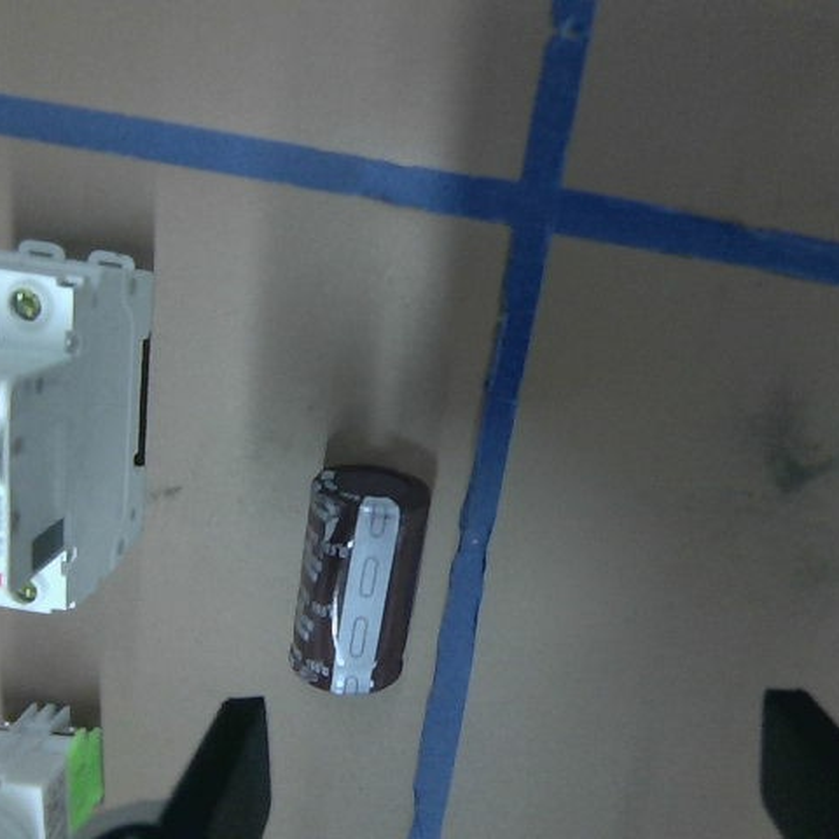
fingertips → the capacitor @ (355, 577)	5.0 centimeters
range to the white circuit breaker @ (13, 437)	14.7 centimeters
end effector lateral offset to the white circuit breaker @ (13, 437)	9.1 centimeters left
